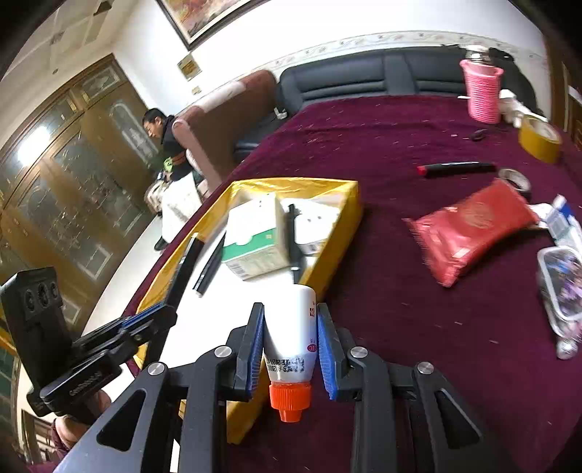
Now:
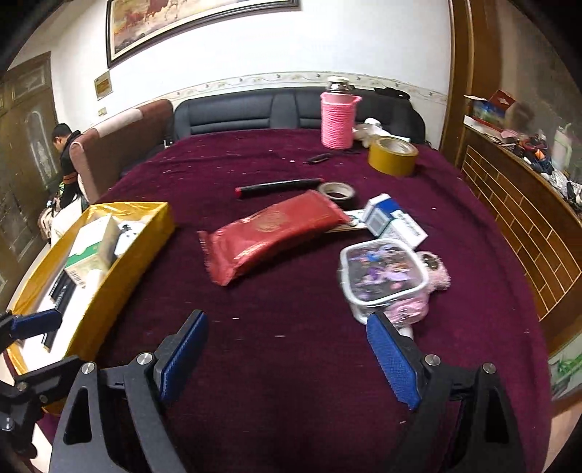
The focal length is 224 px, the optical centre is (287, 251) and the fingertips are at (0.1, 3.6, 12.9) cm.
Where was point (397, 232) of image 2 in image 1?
[572, 240]
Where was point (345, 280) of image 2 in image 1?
[551, 291]
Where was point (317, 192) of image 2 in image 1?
[504, 182]
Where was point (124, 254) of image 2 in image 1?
[324, 246]
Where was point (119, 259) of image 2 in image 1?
[319, 253]
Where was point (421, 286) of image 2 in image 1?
out of view
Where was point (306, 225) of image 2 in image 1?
[511, 224]
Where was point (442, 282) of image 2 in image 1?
out of view
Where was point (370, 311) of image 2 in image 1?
[566, 326]
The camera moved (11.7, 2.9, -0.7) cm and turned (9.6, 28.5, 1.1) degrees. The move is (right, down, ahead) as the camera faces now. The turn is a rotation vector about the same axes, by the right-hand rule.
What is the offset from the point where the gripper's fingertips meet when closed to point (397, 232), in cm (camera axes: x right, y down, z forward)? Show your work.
In image 1: (572, 240)
Lens distortion: too large to triangulate
Estimated depth ≈ 22.4 cm
Right of the camera ≈ 12.0 cm
Down from the camera ≈ -2.1 cm
From the fingertips = (right, down, depth) − fingertips = (12.0, -2.1, 22.4) − (0.1, 3.6, 12.9) = (11.9, -5.7, 9.5) cm
Between the fingers? no
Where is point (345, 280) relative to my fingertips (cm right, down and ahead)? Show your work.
In image 1: (551, 291)
Lens distortion: too large to triangulate
Estimated depth ≈ 18.2 cm
Right of the camera = (x − centre x) × depth ÷ focal length = (345 − 287) × 18.2 ÷ 224 = 4.7 cm
Down from the camera = (y − centre y) × depth ÷ focal length = (280 − 251) × 18.2 ÷ 224 = 2.4 cm
From the fingertips = (right, down, depth) − fingertips = (4.7, 2.4, 18.2) − (0.1, 3.6, 12.9) = (4.6, -1.2, 5.3) cm
Between the fingers? no
